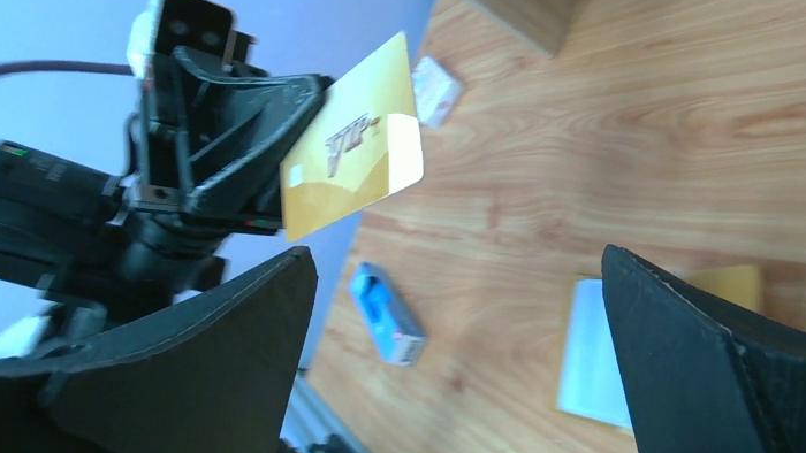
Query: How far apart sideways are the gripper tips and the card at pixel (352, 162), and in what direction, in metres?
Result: left by 0.031
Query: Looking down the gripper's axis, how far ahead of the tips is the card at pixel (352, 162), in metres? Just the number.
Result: 0.040
